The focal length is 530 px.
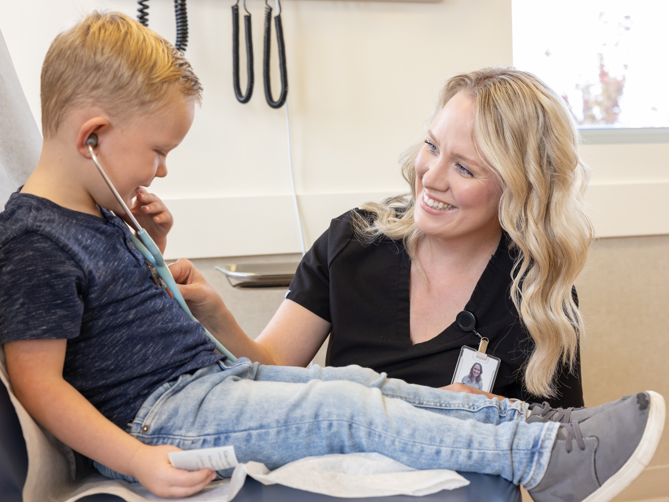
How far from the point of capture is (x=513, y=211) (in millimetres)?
1119

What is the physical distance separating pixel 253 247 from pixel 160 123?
889 mm

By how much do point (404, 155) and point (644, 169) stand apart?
1097 millimetres

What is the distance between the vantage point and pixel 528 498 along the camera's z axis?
191 centimetres

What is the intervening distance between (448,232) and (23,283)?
787mm

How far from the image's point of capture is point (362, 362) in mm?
1128

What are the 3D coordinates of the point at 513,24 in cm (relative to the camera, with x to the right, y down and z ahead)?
(65, -82, 194)

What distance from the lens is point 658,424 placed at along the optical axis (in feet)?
2.25

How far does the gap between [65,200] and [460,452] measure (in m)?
0.64

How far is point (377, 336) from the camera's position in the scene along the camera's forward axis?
1.14 metres

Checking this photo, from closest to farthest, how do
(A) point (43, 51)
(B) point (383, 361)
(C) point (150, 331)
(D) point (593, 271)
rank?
(C) point (150, 331) → (B) point (383, 361) → (A) point (43, 51) → (D) point (593, 271)

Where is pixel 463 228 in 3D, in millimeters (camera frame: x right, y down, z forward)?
(271, -46, 1129)

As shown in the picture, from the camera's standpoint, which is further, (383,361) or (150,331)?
(383,361)

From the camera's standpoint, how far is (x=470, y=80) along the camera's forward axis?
1.19 meters

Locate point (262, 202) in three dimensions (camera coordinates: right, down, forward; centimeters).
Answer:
(-22, -15, 160)

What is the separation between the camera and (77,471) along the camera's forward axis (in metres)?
0.76

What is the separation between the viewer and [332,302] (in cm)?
118

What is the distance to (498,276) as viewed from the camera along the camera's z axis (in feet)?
3.78

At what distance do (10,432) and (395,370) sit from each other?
27.2 inches

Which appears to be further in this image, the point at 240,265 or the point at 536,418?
the point at 240,265

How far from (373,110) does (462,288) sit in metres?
0.73

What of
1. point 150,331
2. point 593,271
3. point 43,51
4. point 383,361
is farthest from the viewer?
point 593,271

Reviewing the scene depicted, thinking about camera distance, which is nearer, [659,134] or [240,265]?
[240,265]
